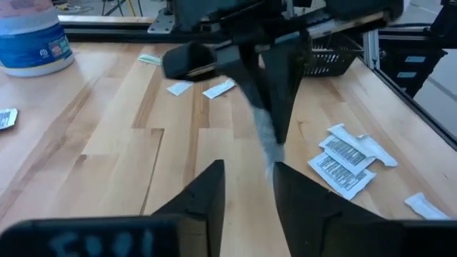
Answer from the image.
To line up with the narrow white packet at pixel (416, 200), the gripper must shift right.
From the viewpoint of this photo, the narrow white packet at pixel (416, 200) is 22.6 cm away.
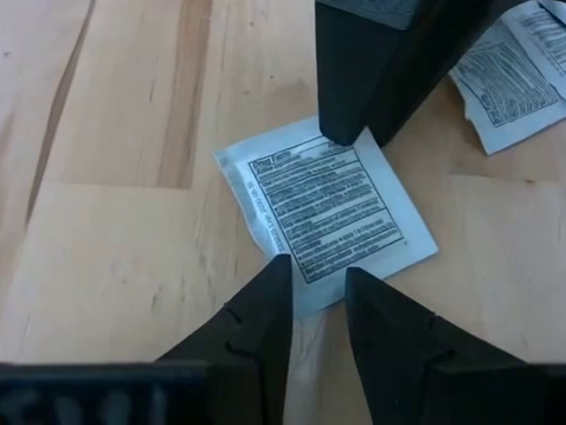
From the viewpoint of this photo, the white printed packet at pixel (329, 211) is 11.9 cm away.
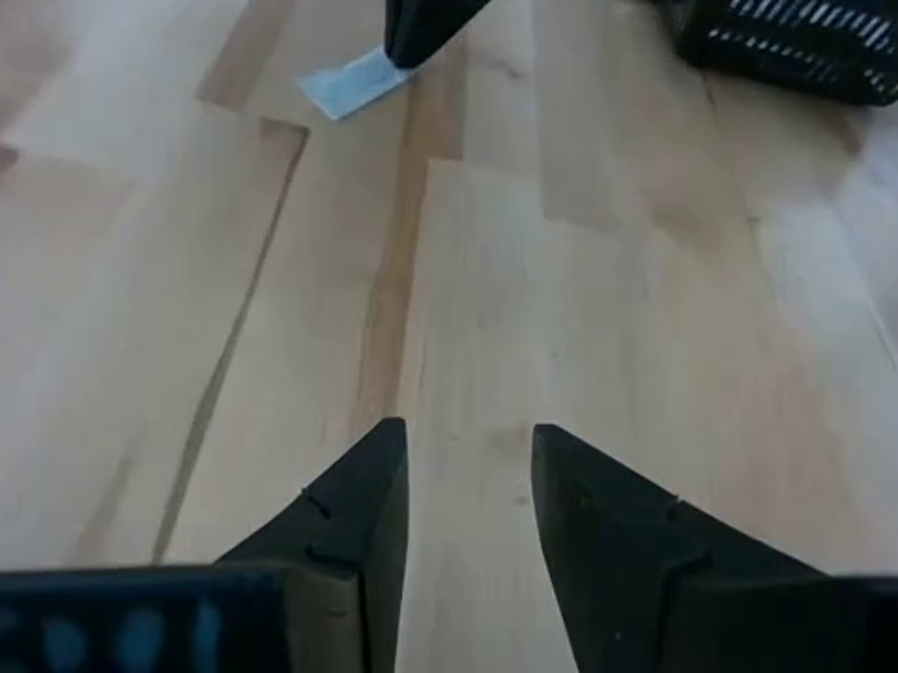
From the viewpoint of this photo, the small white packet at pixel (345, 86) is 23.8 cm away.
